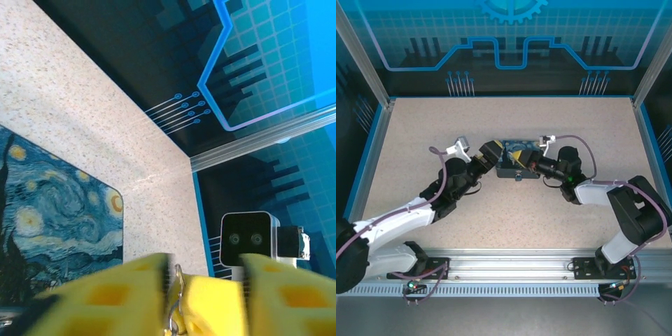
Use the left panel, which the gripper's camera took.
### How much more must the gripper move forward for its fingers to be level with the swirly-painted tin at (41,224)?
98 millimeters

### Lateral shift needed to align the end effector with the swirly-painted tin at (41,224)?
Left by 129 millimeters

